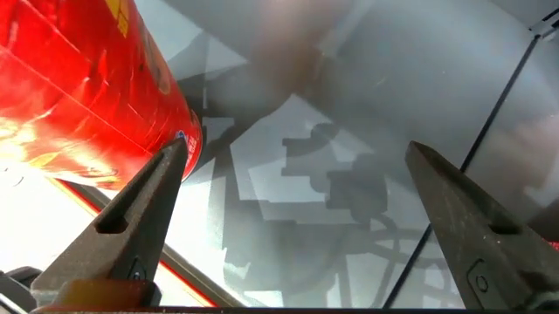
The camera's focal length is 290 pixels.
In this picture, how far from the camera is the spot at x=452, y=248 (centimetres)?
9.0 centimetres.
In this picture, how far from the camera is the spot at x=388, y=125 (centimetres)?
20.8 centimetres.
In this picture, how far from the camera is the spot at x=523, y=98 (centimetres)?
22.6 centimetres.
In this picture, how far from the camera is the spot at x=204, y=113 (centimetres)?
19.4 centimetres.
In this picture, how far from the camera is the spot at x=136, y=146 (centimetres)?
10.4 centimetres.
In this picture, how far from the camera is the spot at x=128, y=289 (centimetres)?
6.0 centimetres.
